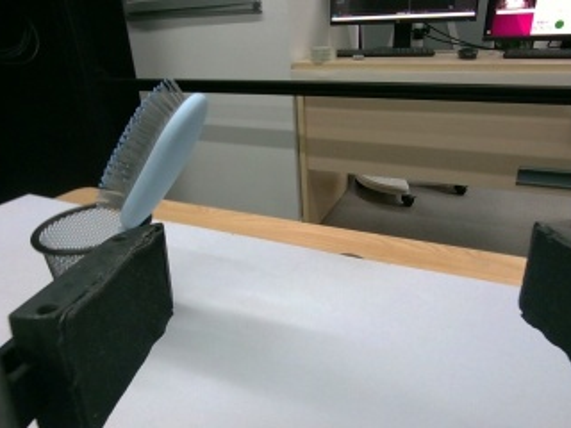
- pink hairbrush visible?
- No.
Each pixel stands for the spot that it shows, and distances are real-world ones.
- I'm wondering how far pixel [68, 31] is from pixel [275, 391]. Reply in plain English.
- I'd say 1.50 m.
- Depth to pixel [147, 56], please. Reply in plain English.
- The camera is 1.64 m from pixel [147, 56].
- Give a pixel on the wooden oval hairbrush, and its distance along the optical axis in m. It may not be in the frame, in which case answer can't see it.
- can't see it
- Please tell me whether the light blue hairbrush or pixel [470, 232] is farther from the camera. Reply in plain English. It may not be in the frame, in which case answer can't see it.
- It would be pixel [470, 232].
